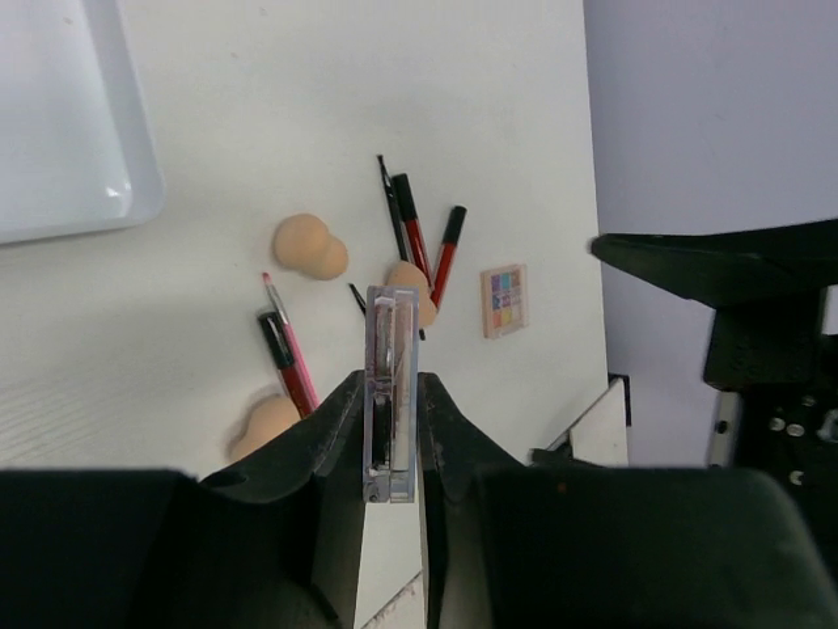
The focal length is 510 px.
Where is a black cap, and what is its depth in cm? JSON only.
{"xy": [269, 321], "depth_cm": 33.5}
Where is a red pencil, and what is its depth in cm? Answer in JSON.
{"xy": [400, 182], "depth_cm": 41.2}
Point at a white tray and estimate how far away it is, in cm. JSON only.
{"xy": [80, 171], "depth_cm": 25.5}
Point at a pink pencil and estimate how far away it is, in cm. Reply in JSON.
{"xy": [266, 275], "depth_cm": 33.9}
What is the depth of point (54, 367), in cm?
25.6
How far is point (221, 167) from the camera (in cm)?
31.1
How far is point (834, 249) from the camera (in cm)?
18.0
